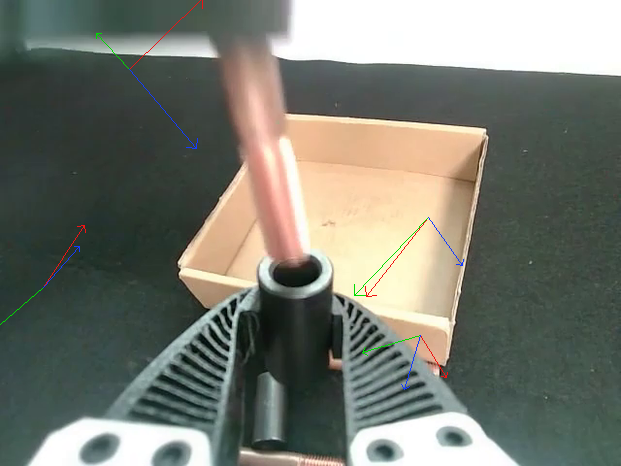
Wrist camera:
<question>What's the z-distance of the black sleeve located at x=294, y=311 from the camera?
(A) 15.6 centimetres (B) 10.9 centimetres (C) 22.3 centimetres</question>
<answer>(B) 10.9 centimetres</answer>
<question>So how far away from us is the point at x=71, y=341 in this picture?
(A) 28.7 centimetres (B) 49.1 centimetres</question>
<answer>(A) 28.7 centimetres</answer>
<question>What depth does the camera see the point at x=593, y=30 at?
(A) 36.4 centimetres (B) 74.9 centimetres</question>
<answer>(A) 36.4 centimetres</answer>
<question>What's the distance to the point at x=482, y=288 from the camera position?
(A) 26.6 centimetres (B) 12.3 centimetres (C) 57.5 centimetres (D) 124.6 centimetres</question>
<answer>(A) 26.6 centimetres</answer>
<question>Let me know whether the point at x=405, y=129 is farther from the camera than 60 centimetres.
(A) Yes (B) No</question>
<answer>(B) No</answer>
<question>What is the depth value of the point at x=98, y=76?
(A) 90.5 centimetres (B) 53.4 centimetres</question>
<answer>(B) 53.4 centimetres</answer>
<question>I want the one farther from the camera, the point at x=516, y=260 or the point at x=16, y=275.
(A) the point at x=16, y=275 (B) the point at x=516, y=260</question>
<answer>(A) the point at x=16, y=275</answer>
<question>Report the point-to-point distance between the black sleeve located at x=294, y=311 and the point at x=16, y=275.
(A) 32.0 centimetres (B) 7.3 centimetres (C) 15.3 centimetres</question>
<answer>(A) 32.0 centimetres</answer>
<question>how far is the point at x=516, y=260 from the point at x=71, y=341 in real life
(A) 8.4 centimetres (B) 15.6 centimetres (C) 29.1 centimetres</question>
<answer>(C) 29.1 centimetres</answer>
